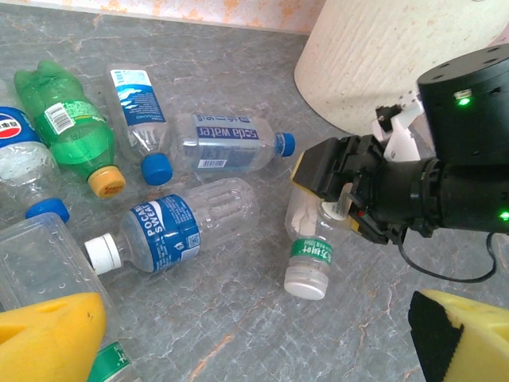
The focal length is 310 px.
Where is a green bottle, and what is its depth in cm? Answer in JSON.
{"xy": [71, 126], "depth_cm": 28.8}
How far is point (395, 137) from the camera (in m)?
0.29
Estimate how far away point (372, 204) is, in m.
0.27
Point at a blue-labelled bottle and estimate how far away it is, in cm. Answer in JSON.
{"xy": [163, 232], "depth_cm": 26.2}
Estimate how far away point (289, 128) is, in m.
0.50
